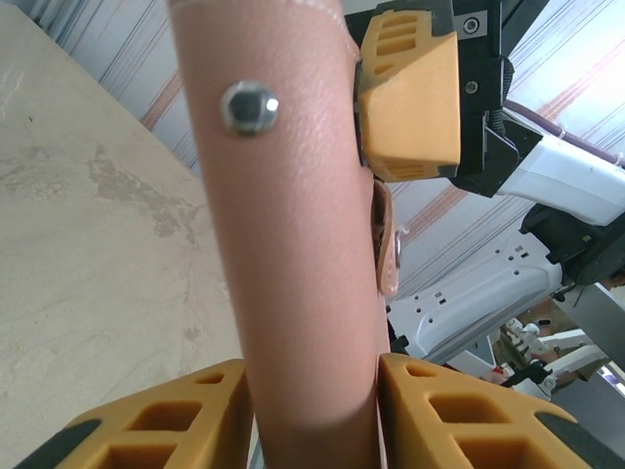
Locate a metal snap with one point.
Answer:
(249, 106)

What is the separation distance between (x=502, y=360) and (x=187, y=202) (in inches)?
50.22

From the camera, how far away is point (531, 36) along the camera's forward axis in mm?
635

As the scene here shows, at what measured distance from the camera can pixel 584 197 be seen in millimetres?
345

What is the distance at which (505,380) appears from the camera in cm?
91.9

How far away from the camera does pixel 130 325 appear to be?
0.38 metres

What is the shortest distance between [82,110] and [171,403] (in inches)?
25.10

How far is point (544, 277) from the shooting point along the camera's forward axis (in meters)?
0.41

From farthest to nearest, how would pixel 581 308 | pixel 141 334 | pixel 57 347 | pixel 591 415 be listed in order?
1. pixel 591 415
2. pixel 581 308
3. pixel 141 334
4. pixel 57 347

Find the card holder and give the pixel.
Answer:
(293,244)

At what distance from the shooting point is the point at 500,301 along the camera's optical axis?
0.43m

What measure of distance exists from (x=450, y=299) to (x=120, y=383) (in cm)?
35.5

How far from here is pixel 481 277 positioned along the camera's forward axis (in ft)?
1.45

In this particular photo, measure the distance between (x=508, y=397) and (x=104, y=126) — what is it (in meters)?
0.67

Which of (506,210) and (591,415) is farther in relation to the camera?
(591,415)

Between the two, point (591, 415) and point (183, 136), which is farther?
point (591, 415)

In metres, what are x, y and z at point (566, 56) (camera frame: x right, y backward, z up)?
(0.438, -0.638, 0.298)

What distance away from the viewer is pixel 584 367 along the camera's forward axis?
1.39 meters

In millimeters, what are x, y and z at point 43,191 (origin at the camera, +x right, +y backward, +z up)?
(-292, -415, 44)
